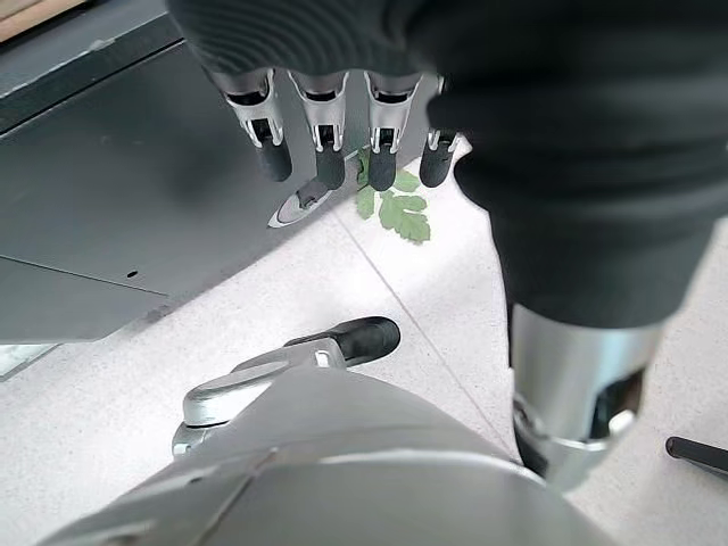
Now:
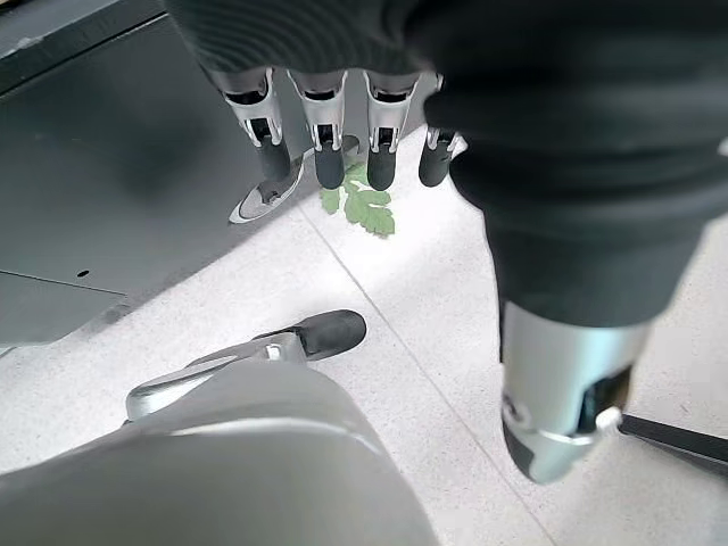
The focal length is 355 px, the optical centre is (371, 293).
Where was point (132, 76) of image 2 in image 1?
[193, 80]
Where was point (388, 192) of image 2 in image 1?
[424, 198]
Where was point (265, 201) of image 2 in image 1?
[302, 206]
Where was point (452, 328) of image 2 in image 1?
[488, 338]
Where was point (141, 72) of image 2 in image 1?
[202, 75]
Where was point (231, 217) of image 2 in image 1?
[270, 222]
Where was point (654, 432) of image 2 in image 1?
[707, 457]
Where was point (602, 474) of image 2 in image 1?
[648, 499]
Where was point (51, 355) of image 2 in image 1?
[95, 352]
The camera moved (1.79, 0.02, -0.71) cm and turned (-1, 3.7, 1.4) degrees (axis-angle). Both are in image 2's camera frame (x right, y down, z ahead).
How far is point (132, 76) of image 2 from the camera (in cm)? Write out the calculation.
In image 1: (193, 80)
Lens distortion: small
Corrected for the turn = (193, 80) rotated by (1, -3.7, -1.4) degrees = (156, 68)
Parallax in x = 156 - 132 = 24 px
Pixels from centre = 156 - 371 = -215 px
Depth = (focal length * move right - pixels from centre * move ahead) / parallax = (355 * 1.79 - (-215) * (-0.71)) / 24 = (635.45 - 152.65) / 24 = 482.8 / 24 = 20.1 cm
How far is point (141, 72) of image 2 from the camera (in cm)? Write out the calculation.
In image 1: (202, 75)
Lens distortion: small
Corrected for the turn = (202, 75) rotated by (1, -3.7, -1.4) degrees = (165, 63)
Parallax in x = 165 - 141 = 24 px
Pixels from centre = 165 - 371 = -206 px
Depth = (focal length * move right - pixels from centre * move ahead) / parallax = (355 * 1.79 - (-206) * (-0.71)) / 24 = (635.45 - 146.26) / 24 = 489.19 / 24 = 20.4 cm
